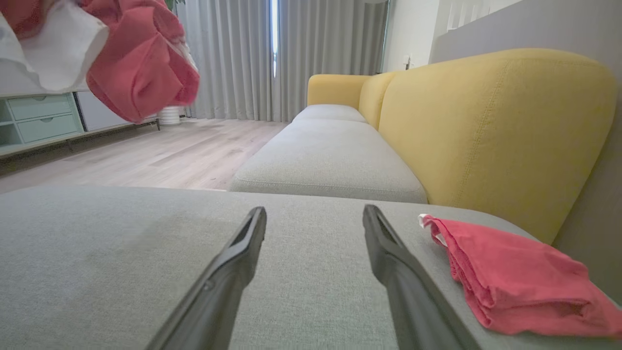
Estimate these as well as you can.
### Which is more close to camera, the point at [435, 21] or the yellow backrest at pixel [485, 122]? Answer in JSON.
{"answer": "yellow backrest at pixel [485, 122]"}

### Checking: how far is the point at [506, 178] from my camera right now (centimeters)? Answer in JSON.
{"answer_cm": 53}

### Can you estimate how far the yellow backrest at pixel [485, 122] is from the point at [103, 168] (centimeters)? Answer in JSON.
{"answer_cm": 212}

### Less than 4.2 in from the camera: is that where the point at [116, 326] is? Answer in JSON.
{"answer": false}

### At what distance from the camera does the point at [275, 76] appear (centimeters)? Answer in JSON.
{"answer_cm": 343}

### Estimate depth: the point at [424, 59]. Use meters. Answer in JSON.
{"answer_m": 1.65}

